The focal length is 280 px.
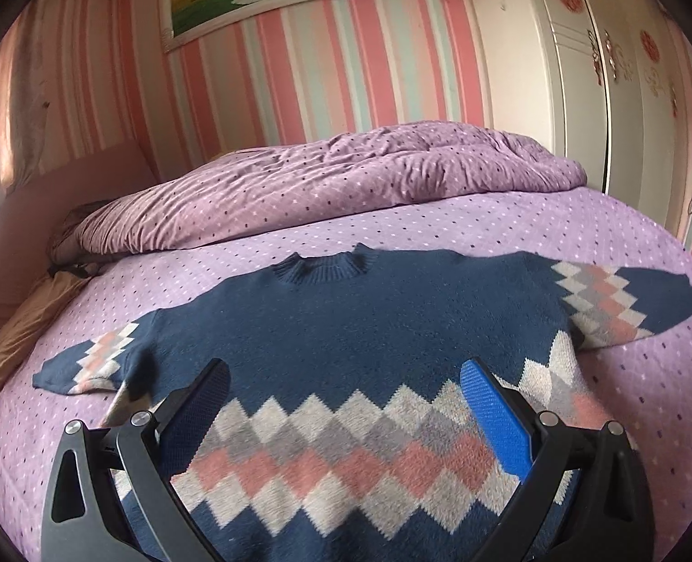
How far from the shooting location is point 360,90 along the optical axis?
1277 millimetres

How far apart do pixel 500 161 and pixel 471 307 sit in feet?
1.83

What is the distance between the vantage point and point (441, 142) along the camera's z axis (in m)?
0.78

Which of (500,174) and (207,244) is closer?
(500,174)

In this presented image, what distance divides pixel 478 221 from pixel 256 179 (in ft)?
1.87

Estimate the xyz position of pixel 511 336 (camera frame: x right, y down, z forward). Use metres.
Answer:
(0.174, 0.058, 0.255)

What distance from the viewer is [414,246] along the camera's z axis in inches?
19.20

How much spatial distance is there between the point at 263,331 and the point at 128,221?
731 millimetres

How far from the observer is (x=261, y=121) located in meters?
1.38

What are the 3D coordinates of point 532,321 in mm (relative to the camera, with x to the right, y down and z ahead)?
(206, 44, 259)

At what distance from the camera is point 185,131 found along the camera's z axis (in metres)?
1.38

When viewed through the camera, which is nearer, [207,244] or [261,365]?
[261,365]

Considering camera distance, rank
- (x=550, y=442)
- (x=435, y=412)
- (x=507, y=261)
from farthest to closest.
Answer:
(x=507, y=261), (x=435, y=412), (x=550, y=442)

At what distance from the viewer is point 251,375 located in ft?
0.96

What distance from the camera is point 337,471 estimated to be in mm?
179

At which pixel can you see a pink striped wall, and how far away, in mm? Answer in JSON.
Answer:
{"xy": [321, 72], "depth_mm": 1220}

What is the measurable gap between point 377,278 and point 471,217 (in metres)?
0.29

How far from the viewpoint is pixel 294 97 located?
4.278ft
